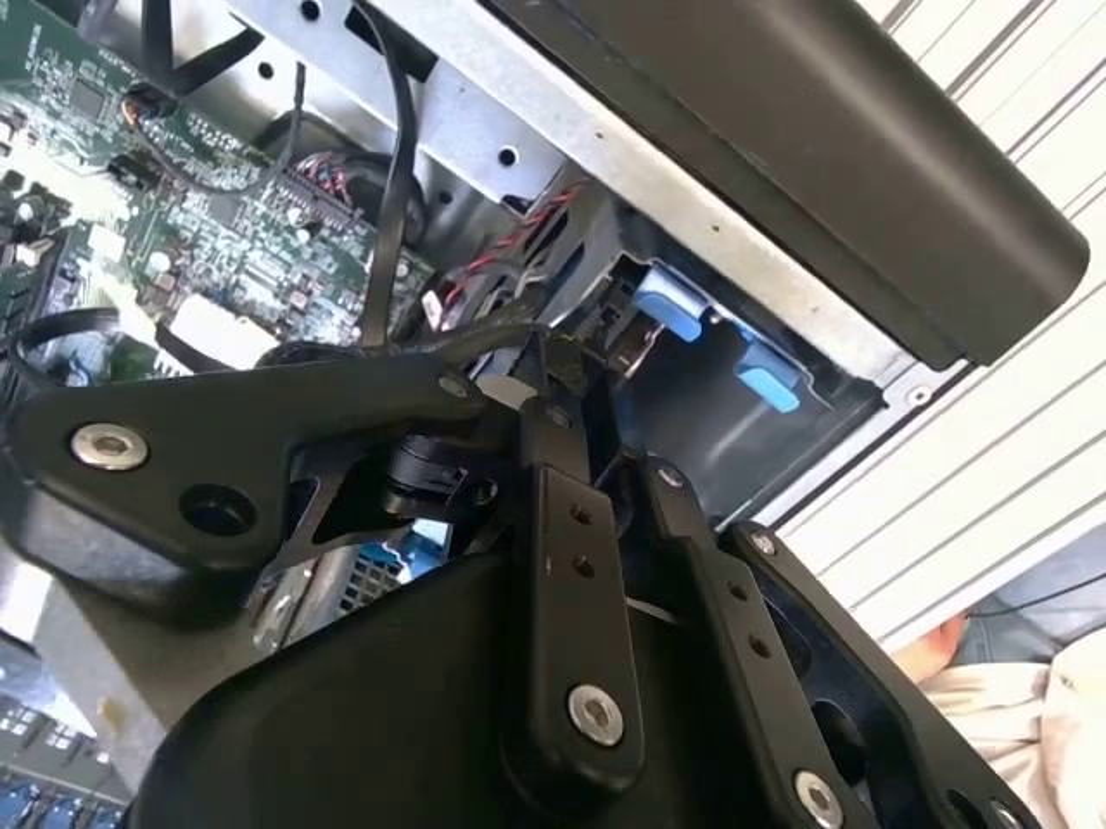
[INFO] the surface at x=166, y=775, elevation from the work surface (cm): 26.4
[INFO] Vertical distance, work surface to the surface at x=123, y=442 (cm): 23.6
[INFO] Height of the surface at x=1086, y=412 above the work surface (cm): 0.0
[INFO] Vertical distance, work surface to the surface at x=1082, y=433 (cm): 0.0
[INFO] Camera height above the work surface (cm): 29.2
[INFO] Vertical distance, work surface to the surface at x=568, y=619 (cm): 24.3
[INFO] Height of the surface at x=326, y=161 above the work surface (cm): 1.8
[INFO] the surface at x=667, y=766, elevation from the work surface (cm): 25.3
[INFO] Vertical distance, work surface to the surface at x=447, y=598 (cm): 23.8
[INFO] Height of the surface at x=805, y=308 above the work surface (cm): 16.5
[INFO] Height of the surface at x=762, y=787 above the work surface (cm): 25.7
